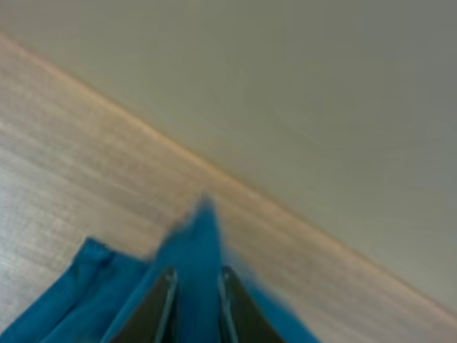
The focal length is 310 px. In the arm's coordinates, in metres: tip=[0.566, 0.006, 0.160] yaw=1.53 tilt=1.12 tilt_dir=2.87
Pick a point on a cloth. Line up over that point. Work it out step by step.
Cloth: at (83, 309)
Spot straight below the gripper: (95, 340)
Error right in the picture ≈ -0.013 m
Error up in the picture ≈ 0.018 m
Picture right, in the arm's axes = (cos(yaw), sin(yaw)) = (cos(1.53), sin(1.53)) = (0.041, 0.999)
Picture up, in the arm's axes = (-sin(yaw), cos(yaw)) = (-0.999, 0.041)
Move = error right × picture right + error up × picture up = -0.013 × (0.041, 0.999) + 0.018 × (-0.999, 0.041) = (-0.019, -0.012) m
Goal = tip + move = (0.566, 0.006) + (-0.019, -0.012) = (0.547, -0.006) m
Length of the move = √((-0.019)² + (-0.012)²) = 0.022 m
Lined up to begin with (within 0.02 m)? 0.022 ≥ 0.02, so no
